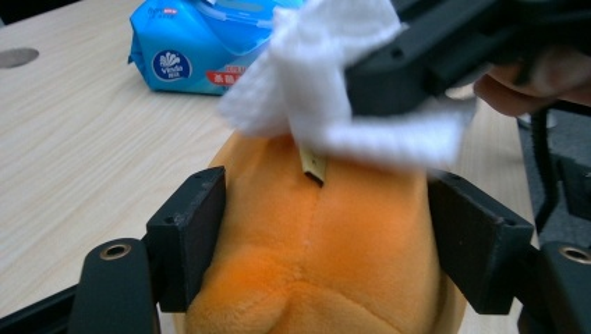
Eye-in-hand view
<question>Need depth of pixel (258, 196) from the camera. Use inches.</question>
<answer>Approximately 3.3 inches.</answer>
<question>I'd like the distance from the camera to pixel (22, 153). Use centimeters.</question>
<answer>Approximately 23.2 centimeters.</answer>
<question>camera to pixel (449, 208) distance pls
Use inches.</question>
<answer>Approximately 3.2 inches.</answer>
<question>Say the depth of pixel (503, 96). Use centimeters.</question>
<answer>Approximately 14.4 centimeters.</answer>
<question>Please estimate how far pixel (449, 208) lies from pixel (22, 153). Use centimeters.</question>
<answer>Approximately 29.4 centimeters.</answer>
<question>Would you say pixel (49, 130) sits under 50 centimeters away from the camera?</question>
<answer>Yes.</answer>
